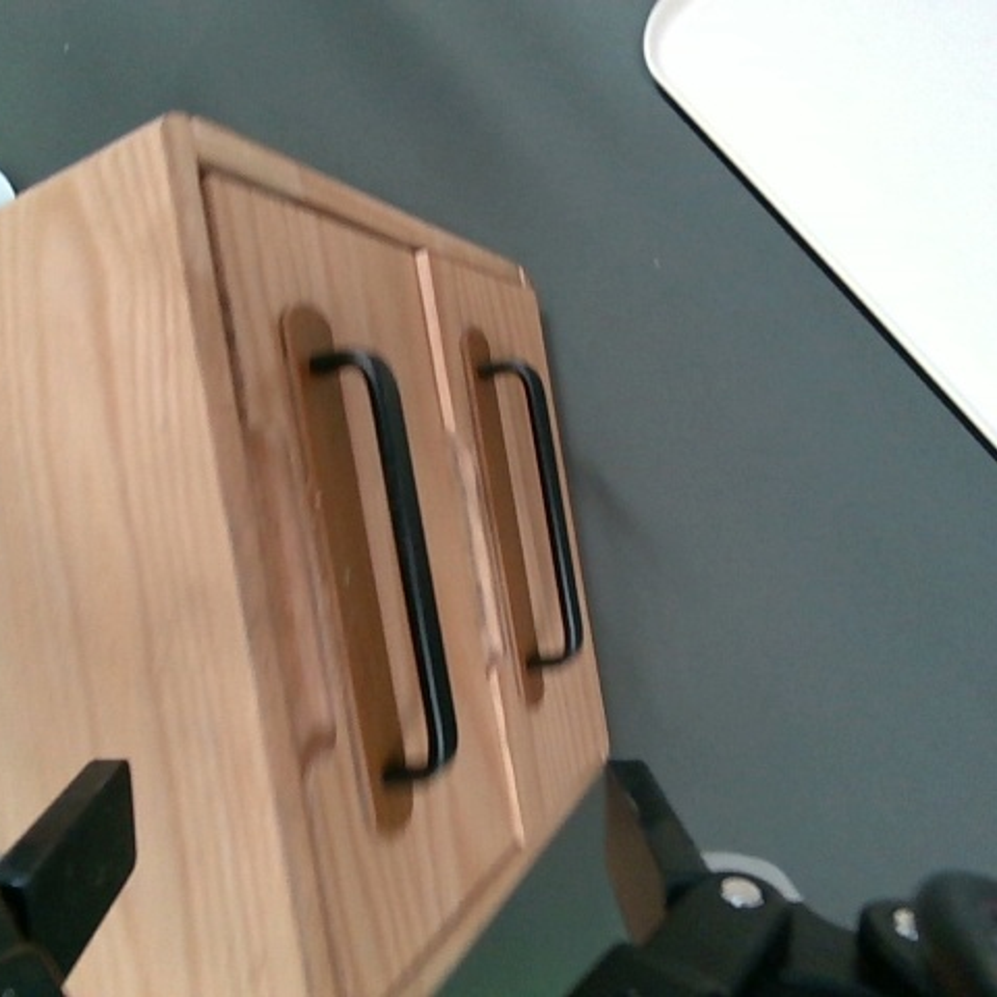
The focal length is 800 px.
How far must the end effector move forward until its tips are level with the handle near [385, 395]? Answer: 5.9 inches
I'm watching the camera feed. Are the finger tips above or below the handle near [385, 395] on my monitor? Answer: below
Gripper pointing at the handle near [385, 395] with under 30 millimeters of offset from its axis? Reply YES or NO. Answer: NO
